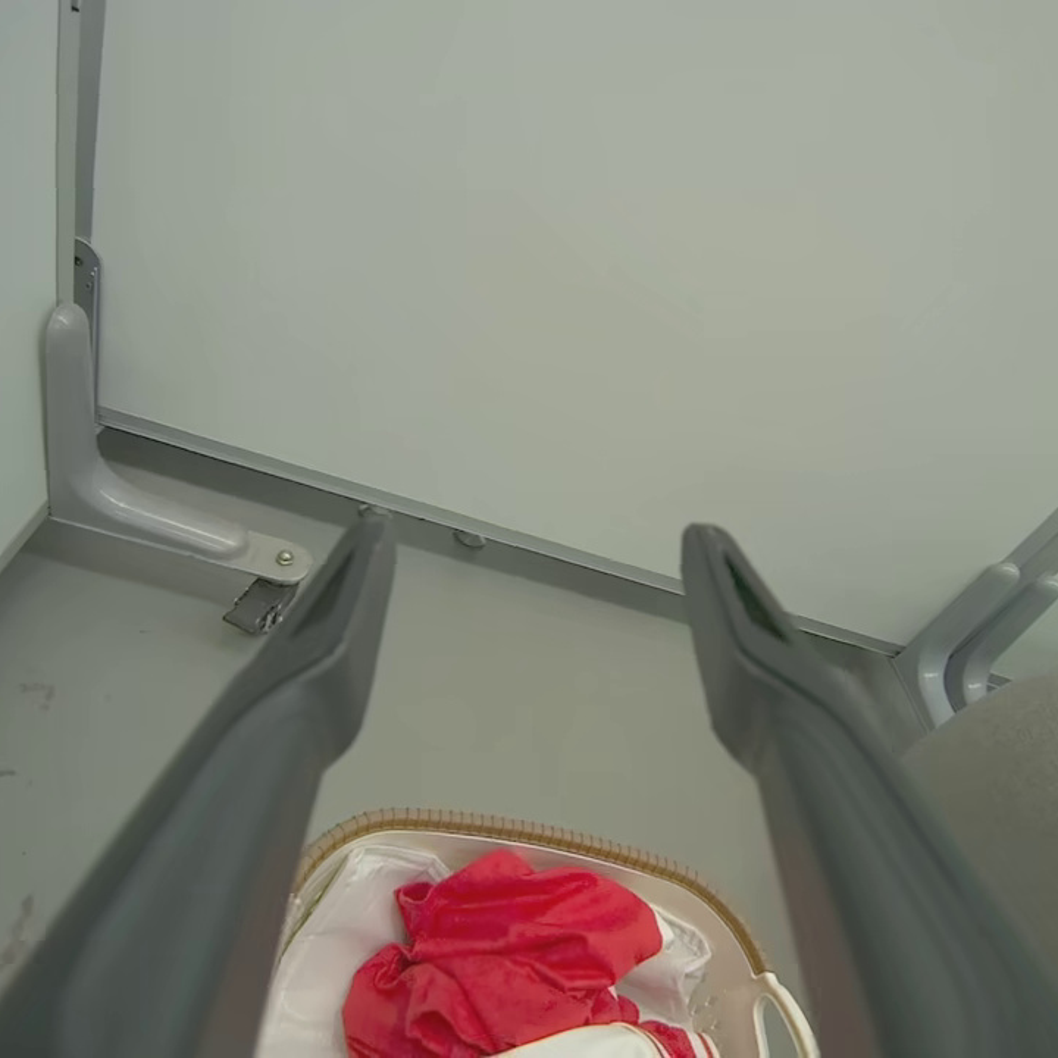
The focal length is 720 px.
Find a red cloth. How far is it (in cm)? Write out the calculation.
Location: (525, 945)
Opposite edges: (353, 982), (655, 918)
Size in pixels = sqrt((655 - 353)**2 + (982 - 918)**2) = 309 px
Real size ~ 18.2 cm
Depth = focal length * real size / size in pixels = 720 * 18.2 / 309 = 42.4 cm
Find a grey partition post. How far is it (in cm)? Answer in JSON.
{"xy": [923, 974], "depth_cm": 5.2}
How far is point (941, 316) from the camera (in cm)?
61.7
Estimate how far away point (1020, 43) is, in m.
0.484
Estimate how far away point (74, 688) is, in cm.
55.1
